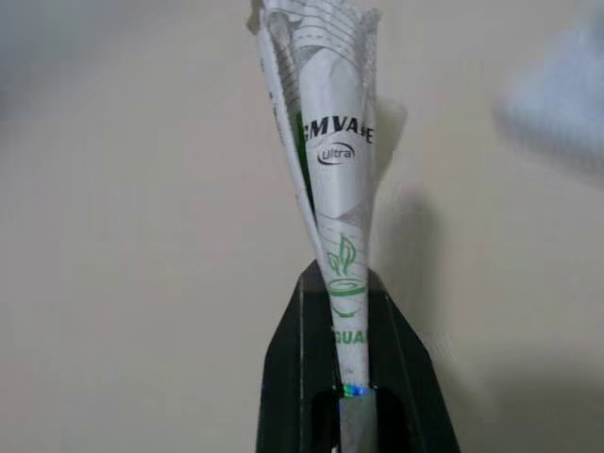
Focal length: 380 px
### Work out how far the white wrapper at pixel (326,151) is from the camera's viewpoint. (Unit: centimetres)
It's about 8.2cm away.

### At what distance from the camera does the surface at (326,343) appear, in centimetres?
7.0cm, roughly.

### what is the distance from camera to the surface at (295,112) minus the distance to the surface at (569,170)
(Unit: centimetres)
Estimated -6.2cm.

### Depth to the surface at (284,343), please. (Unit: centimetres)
Approximately 7.2cm.

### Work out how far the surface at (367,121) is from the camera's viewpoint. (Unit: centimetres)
8.9cm.

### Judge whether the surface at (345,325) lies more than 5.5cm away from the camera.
yep

